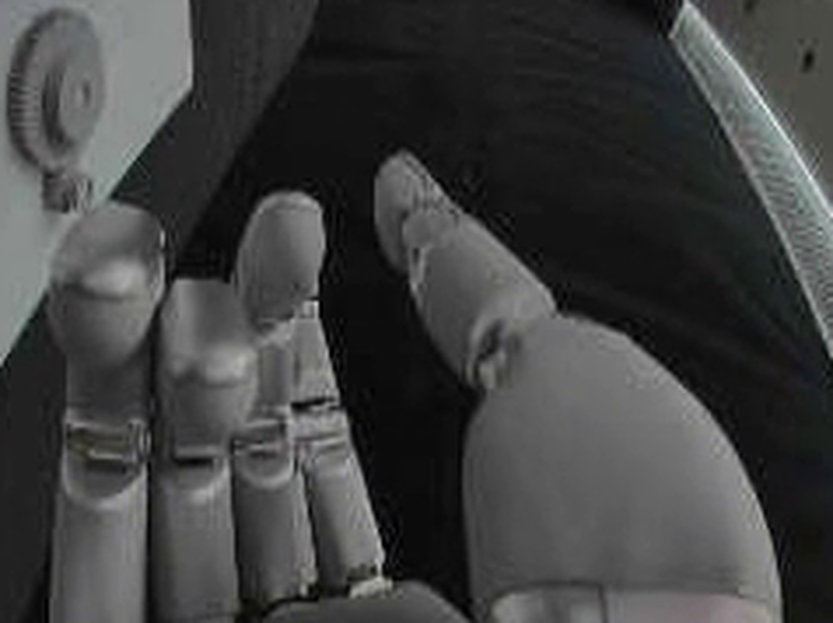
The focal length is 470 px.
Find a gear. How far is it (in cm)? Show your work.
Location: (54, 89)
Edge pixels: (56, 15), (56, 173)
Span in pixels = 173 - 15 = 158 px
Physical span ≈ 6.0 cm
Depth = focal length × physical span / span in pixels = 470 × 6.0 / 158 = 17.8 cm
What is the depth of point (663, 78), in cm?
196.1
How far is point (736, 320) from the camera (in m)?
1.118
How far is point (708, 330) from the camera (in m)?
1.061
